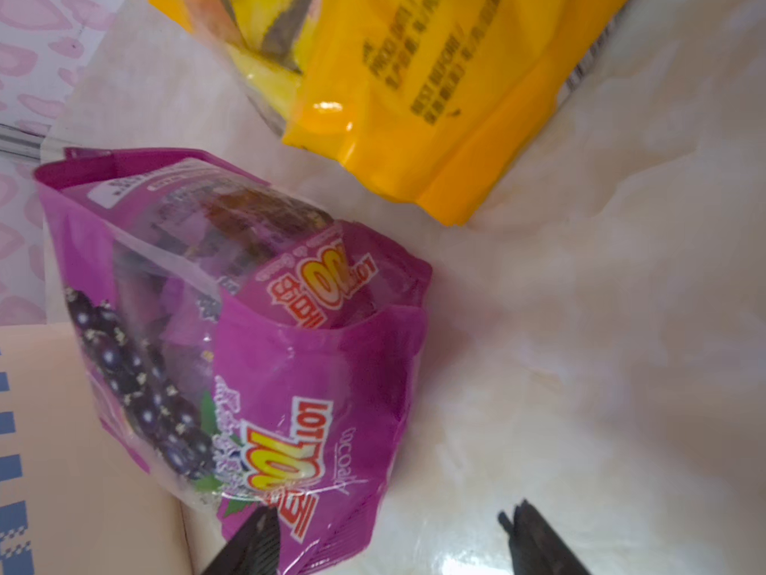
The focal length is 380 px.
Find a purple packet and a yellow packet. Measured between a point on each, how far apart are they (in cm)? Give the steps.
Purple packet: at (262, 345), depth ≈ 10.5 cm
Yellow packet: at (415, 85), depth ≈ 8.1 cm
Gap in the image plane ≈ 6.8 cm
Depth gap = 10.5 − 8.1 = 2.4 cm
Straight-line distance = √(gap in the image plane² + depth gap²) = √(6.8² + 2.4²) = 7.2 cm
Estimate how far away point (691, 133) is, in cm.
10.1
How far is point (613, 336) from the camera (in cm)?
11.3
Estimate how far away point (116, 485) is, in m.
0.235
